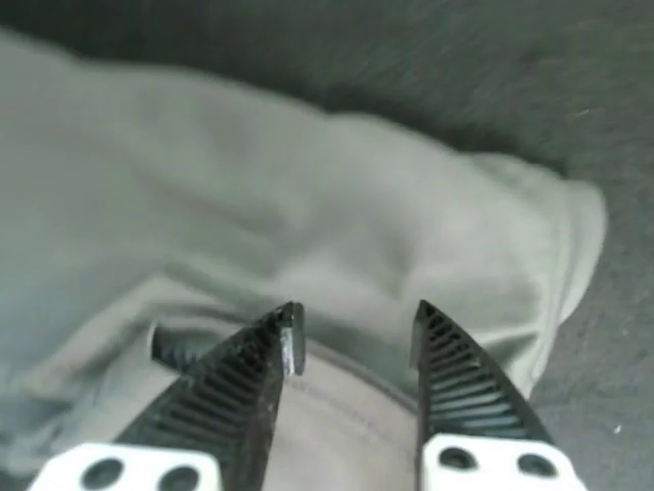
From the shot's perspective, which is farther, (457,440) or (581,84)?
(581,84)

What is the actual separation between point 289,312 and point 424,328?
0.120ft

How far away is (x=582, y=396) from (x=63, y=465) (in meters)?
0.167

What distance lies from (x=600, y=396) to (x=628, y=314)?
0.108 feet

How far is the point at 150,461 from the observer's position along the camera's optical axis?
0.073 meters

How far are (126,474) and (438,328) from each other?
2.86 inches

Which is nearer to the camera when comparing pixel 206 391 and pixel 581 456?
pixel 206 391

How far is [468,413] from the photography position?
0.088 meters

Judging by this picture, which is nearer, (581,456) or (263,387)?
(263,387)

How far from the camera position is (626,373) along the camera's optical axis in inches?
6.66

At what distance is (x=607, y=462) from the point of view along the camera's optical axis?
0.579ft

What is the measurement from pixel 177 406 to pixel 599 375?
15.1cm

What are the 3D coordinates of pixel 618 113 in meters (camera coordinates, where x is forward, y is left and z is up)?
(0.146, -0.089, 0.042)

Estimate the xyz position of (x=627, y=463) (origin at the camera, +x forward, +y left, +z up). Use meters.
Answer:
(0.177, -0.112, -0.084)

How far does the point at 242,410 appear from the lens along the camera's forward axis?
0.091 meters

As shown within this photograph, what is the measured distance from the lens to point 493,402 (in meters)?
0.090

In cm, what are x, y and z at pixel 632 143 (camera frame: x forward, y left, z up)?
(14.8, -9.5, 3.3)

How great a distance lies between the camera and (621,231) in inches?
6.12

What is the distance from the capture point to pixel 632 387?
0.170 m

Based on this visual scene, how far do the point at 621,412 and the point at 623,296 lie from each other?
0.153 feet

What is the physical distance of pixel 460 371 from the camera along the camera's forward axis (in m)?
0.098
